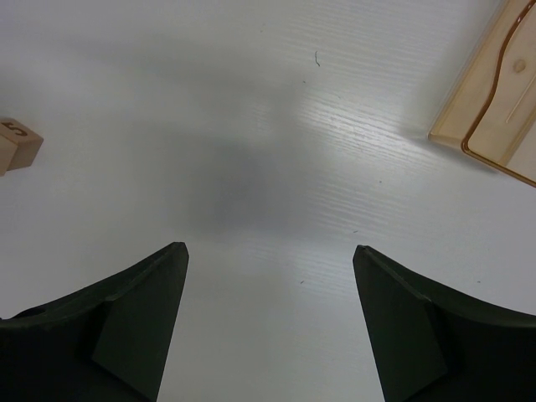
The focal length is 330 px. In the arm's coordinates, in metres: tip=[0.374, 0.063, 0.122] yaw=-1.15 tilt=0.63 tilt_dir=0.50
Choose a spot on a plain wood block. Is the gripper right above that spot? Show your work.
Plain wood block: at (28, 141)
Spot straight below the gripper: (278, 193)
Gap right in the image ≈ -0.201 m
Gap up in the image ≈ 0.045 m
Image right, in the arm's axes = (cos(yaw), sin(yaw)) = (cos(-1.15), sin(-1.15)) = (0.408, -0.913)
Image up, in the arm's axes = (-sin(yaw), cos(yaw)) = (0.913, 0.408)
Move = gap right * image right + gap up * image up = -0.201 * (0.408, -0.913) + 0.045 * (0.913, 0.408) = (-0.041, 0.202) m
New position = tip + move = (0.374, 0.063) + (-0.041, 0.202) = (0.333, 0.265) m
Length of the move = sqrt((-0.041)^2 + 0.202^2) = 0.206 m
Lined up (within 0.02 m)? 0.206 >= 0.02, so no
